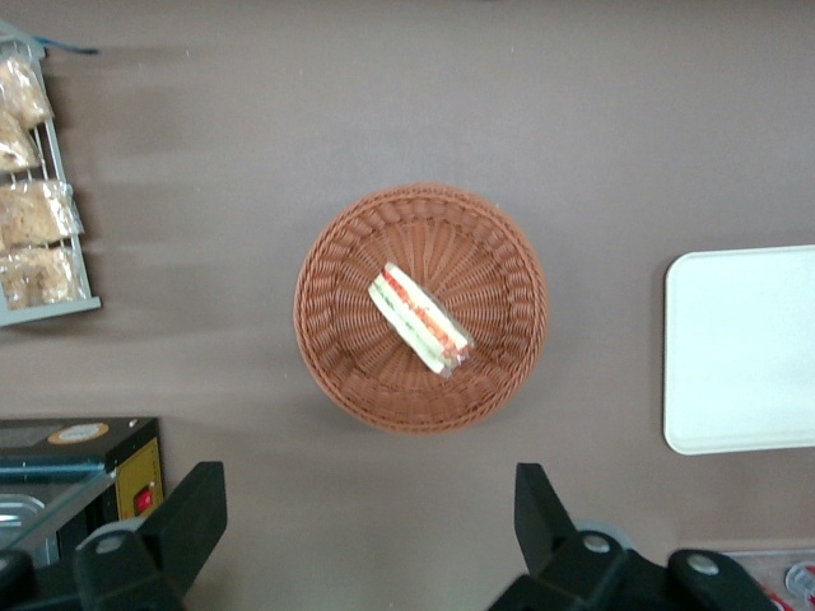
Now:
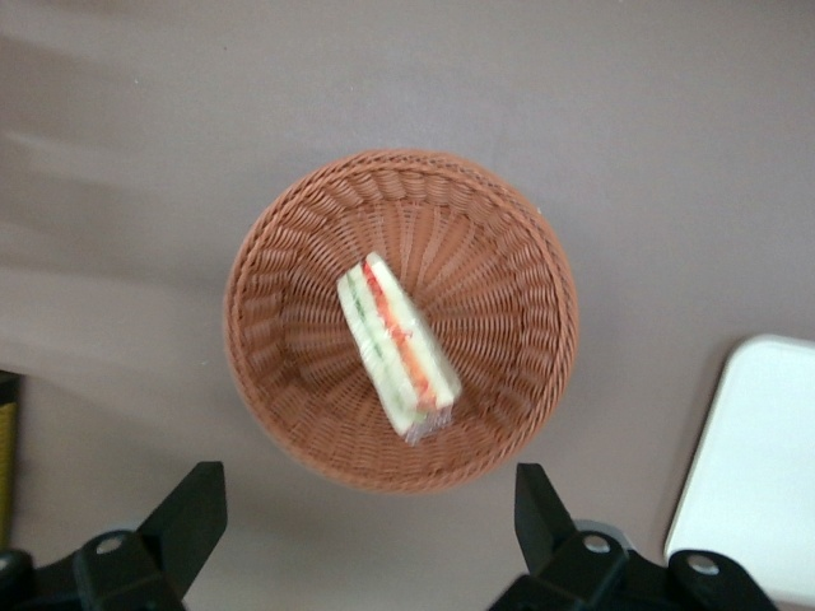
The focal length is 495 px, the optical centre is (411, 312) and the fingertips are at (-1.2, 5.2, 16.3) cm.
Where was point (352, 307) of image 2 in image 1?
[383, 303]
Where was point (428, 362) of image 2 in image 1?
[444, 322]
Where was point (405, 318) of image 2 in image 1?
[422, 299]
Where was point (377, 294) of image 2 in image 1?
[398, 289]
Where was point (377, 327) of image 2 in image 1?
[404, 311]
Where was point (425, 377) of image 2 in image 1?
[445, 333]
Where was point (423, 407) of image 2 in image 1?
[448, 353]
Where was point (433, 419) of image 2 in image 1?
[457, 358]
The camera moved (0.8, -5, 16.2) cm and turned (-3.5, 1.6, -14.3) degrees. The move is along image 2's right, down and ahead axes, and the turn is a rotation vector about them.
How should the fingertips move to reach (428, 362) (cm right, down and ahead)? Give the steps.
Same point in image 1: (444, 322)
Lens distortion: small
With the camera's turn undone = (444, 322) rotated by (3.5, -1.6, 14.3) degrees = (431, 298)
Shift in y = 298 − 362 = -64 px
Pixels from centre = 298 − 312 = -14 px
Depth = (focal length × move down − pixels from centre × move ahead) / shift = (495 × (-5) − (-14) × 16.2) / (-64) = (-2475 − (-226.8)) / (-64) = -2248.2 / (-64) = 35.1 cm
Right of the camera = (x − centre x) × depth / focal length = (428 − 411) × 35.1 / 495 = 1.2 cm
Down from the camera = (y − centre y) × depth / focal length = (362 − 312) × 35.1 / 495 = 3.5 cm
From the fingertips = (right, down, depth) − fingertips = (1.2, 3.5, 35.1) − (-1.2, 5.2, 16.3) = (2.4, -1.7, 18.8) cm
Would closing now pinch that exact spot? no
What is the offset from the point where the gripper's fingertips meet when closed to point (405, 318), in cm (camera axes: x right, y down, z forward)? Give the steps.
Same point in image 1: (422, 299)
Lens distortion: small
With the camera's turn undone = (422, 299) rotated by (3.5, -1.6, 14.3) degrees = (415, 270)
Shift in y = 270 − 318 = -48 px
Pixels from centre = 270 − 312 = -42 px
Depth = (focal length × move down − pixels from centre × move ahead) / shift = (495 × (-5) − (-42) × 16.2) / (-48) = (-2475 − (-680.4)) / (-48) = -1794.6 / (-48) = 37.4 cm
Right of the camera = (x − centre x) × depth / focal length = (405 − 411) × 37.4 / 495 = -0.5 cm
Down from the camera = (y − centre y) × depth / focal length = (318 − 312) × 37.4 / 495 = 0.5 cm
From the fingertips = (right, down, depth) − fingertips = (-0.5, 0.5, 37.4) − (-1.2, 5.2, 16.3) = (0.7, -4.7, 21.1) cm
Would closing now pinch that exact spot? no
